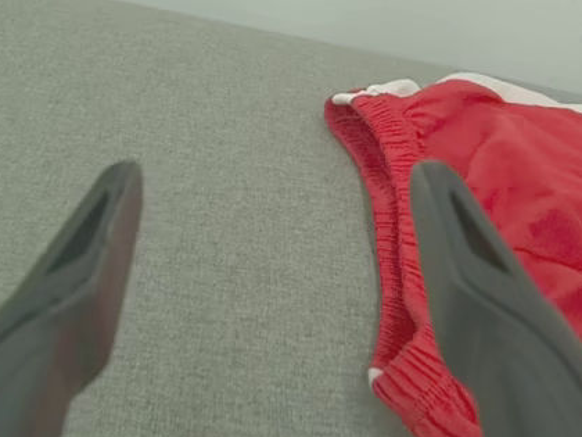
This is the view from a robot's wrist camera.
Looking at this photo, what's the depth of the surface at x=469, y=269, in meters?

~0.086 meters

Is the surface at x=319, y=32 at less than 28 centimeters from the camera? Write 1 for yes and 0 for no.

0

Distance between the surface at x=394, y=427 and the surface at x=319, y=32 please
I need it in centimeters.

~47.4 centimeters

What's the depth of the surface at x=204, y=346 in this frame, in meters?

~0.248 meters

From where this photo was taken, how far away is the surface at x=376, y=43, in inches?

~25.8 inches

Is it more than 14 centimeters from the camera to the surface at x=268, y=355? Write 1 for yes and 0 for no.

1

